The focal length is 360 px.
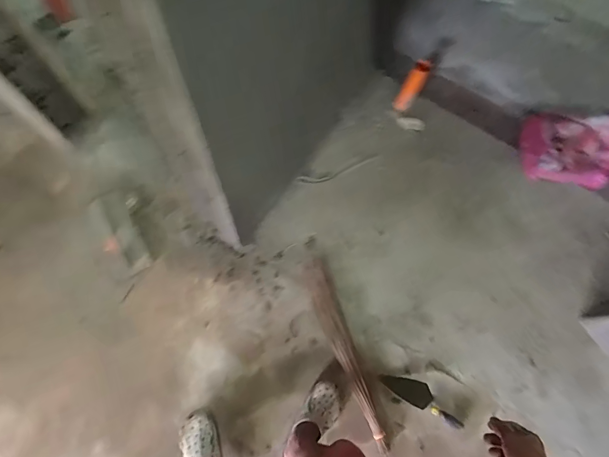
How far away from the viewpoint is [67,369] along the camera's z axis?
1249 mm

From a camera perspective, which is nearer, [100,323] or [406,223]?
[100,323]

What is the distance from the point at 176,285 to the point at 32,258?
58.2 cm

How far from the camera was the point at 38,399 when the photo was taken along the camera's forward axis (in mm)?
1218

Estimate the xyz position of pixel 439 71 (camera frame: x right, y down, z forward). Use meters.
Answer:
(0.786, -0.910, 2.073)

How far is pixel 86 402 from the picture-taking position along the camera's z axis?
122.2 cm

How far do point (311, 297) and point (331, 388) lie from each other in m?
0.32

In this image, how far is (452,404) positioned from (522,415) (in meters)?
0.28

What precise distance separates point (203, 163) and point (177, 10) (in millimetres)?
872

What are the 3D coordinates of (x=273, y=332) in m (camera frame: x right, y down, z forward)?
(-0.115, 0.390, 1.332)

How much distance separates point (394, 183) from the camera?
5.071ft

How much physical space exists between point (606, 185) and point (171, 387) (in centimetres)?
195.4

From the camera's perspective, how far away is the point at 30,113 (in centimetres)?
123.2

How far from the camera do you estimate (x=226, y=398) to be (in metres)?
1.27

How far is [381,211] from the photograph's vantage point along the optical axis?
5.233ft

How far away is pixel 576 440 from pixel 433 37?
5.638 feet

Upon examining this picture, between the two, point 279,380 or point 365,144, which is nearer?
point 279,380

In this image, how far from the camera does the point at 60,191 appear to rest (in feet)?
4.62

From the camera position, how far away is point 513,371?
136.4 centimetres

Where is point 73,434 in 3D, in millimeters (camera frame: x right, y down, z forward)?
(-770, 686, 1190)
